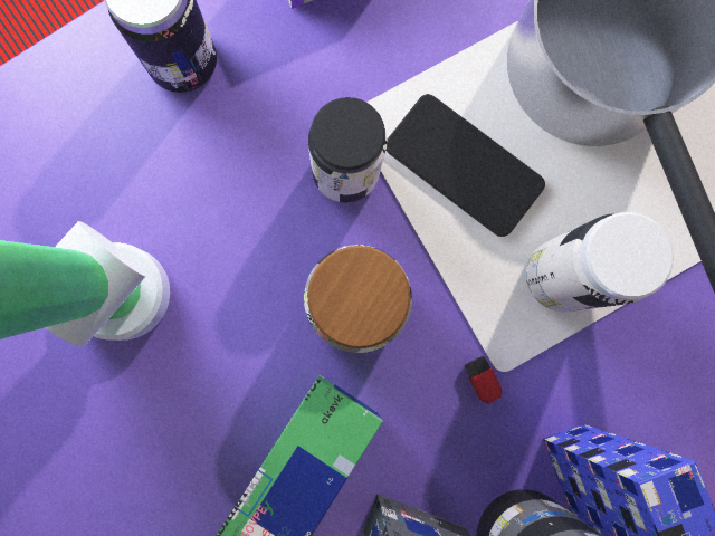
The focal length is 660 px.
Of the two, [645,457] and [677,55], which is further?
[677,55]

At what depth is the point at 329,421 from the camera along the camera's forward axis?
53.2 centimetres

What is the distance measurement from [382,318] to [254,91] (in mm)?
275

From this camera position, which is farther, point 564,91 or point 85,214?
point 85,214

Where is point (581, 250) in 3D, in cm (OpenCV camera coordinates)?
(16.4, -1.3, 48.5)

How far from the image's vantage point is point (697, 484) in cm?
41.8

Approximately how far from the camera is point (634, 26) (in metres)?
0.647

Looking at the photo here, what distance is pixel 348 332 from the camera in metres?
0.501

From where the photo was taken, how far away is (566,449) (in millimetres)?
544

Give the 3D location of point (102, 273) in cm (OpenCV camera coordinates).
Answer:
(-18.5, 0.4, 47.0)

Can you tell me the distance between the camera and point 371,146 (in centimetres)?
51.1

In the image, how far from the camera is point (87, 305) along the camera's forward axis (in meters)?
0.439

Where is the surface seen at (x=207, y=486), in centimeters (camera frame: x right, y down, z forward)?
(-13.6, 19.8, 59.1)

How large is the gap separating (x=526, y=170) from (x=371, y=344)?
245 mm

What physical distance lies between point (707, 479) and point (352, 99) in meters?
0.467

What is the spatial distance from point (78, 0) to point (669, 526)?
1404 millimetres

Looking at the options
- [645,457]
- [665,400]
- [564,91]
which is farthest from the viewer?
[665,400]

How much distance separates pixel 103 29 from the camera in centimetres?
63.6

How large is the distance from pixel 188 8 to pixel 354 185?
0.194 m

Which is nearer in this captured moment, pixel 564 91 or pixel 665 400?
pixel 564 91

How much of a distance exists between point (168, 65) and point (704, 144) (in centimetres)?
50.6

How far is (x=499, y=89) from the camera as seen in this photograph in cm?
64.0

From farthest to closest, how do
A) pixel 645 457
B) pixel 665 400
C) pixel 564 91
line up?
pixel 665 400
pixel 564 91
pixel 645 457
